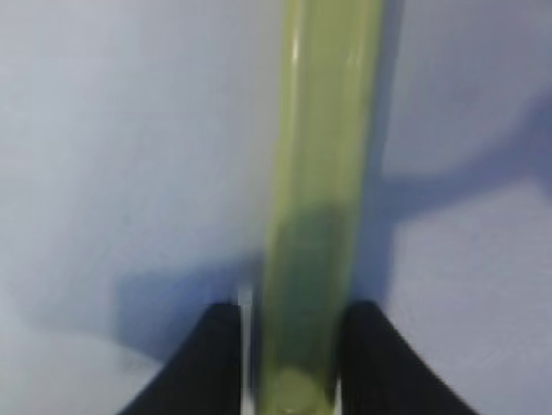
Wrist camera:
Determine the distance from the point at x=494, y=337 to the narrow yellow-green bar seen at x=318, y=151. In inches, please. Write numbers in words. two inches
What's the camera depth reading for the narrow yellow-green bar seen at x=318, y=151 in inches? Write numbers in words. four inches
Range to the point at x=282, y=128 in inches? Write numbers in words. four inches
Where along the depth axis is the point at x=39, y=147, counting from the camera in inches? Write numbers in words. four inches
